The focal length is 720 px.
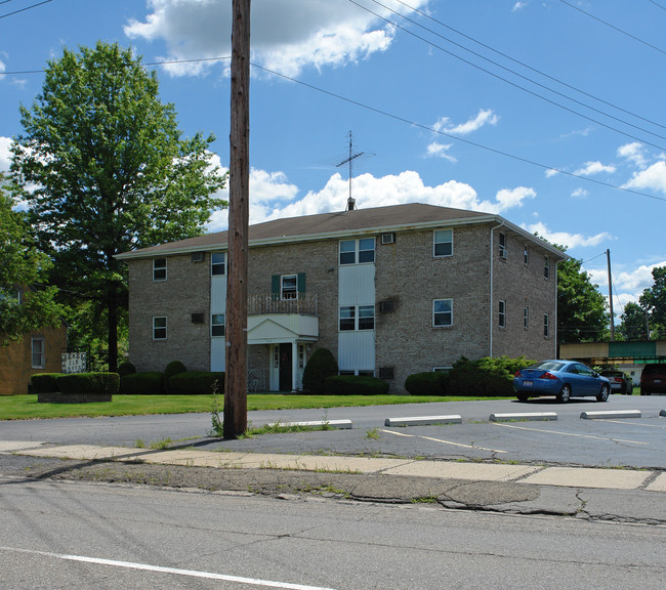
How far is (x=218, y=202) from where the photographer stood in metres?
48.6

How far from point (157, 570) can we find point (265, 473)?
15.2 feet

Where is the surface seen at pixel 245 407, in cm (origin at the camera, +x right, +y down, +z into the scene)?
(-167, 214, 1381)

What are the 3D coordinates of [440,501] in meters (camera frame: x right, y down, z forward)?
(1.19, 2.29, 8.05)

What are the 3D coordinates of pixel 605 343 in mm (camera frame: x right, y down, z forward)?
(19125, 3422, 50969)

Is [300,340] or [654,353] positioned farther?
[654,353]

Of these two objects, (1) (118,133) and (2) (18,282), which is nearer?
(2) (18,282)

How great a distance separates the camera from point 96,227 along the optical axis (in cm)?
4075

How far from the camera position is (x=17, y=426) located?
57.2 ft

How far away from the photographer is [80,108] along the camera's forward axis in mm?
41375

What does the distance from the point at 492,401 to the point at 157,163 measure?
2643 centimetres

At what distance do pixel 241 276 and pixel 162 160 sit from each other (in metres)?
31.8

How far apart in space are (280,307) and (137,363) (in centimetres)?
1025

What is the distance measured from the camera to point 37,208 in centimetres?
4216

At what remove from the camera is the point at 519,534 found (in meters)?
6.52

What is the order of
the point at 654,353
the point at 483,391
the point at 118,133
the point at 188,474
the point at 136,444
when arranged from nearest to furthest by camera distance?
the point at 188,474 → the point at 136,444 → the point at 483,391 → the point at 118,133 → the point at 654,353

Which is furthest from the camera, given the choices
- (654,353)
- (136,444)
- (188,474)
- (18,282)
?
(654,353)

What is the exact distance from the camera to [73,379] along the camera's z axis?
83.6ft

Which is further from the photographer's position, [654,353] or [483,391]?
[654,353]

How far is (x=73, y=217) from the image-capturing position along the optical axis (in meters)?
41.7

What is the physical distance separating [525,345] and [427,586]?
31263mm

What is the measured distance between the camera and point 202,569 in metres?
5.36

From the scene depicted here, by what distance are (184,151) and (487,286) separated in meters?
25.2
